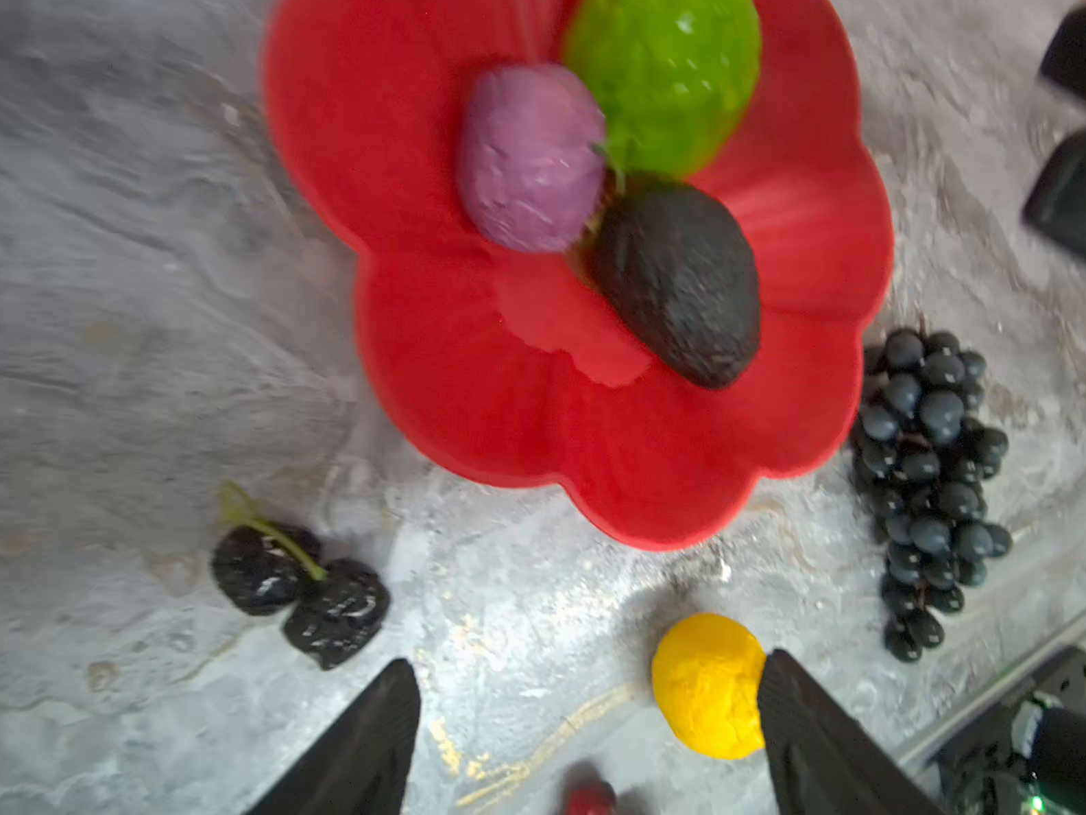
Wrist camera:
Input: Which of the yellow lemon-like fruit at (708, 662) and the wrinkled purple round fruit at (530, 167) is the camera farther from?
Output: the yellow lemon-like fruit
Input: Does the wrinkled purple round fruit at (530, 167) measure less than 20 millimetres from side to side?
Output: no
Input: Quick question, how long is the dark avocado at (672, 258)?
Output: 81 millimetres
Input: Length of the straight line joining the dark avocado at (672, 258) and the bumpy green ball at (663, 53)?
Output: 64 millimetres
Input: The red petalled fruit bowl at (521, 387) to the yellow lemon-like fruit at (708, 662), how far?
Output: 133 millimetres
